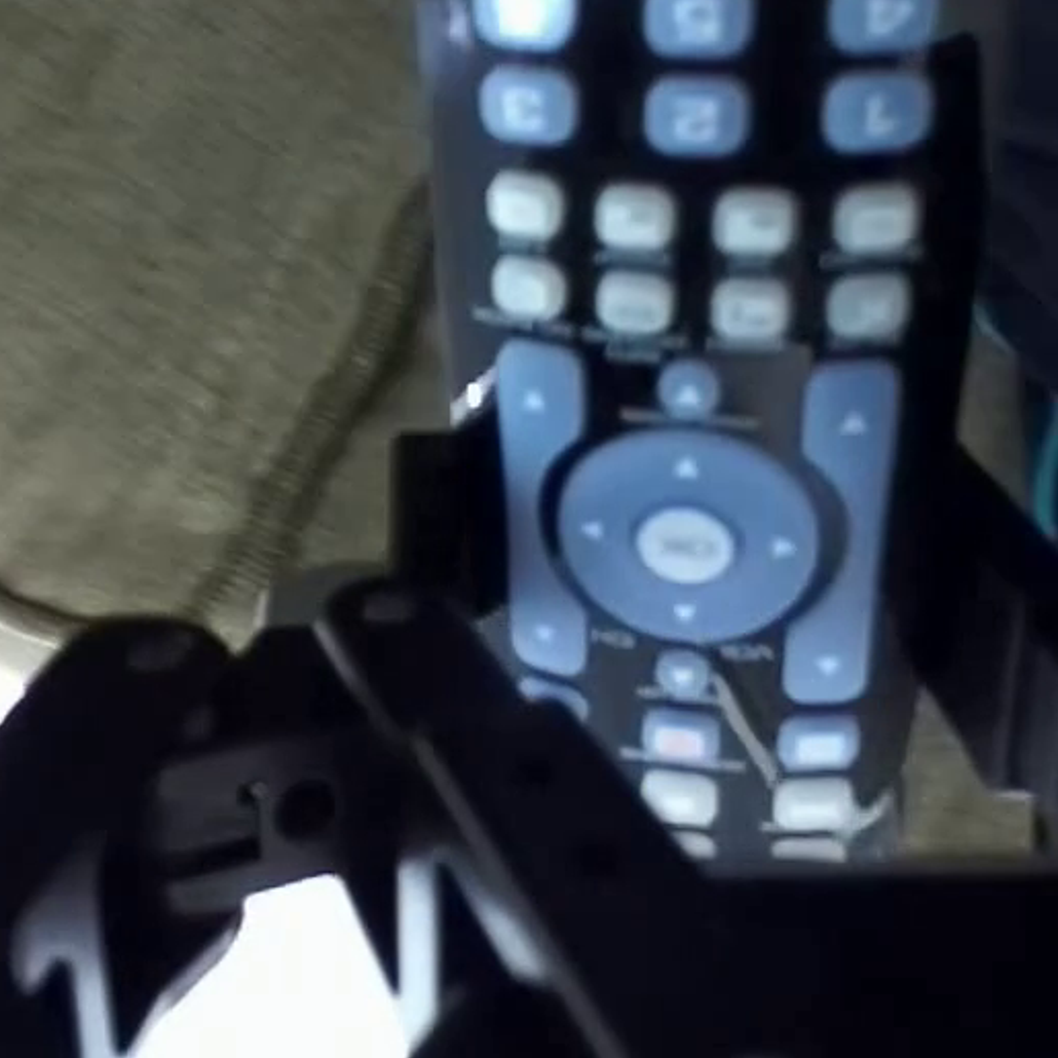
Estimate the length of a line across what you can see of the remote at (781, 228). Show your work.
True size ≈ 4.6 cm
Opposite edges: (438, 228), (976, 228)
Size in the image = 976 - 438 = 538 px
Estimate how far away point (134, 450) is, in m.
0.38
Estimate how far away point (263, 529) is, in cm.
40.2
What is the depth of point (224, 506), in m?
0.39
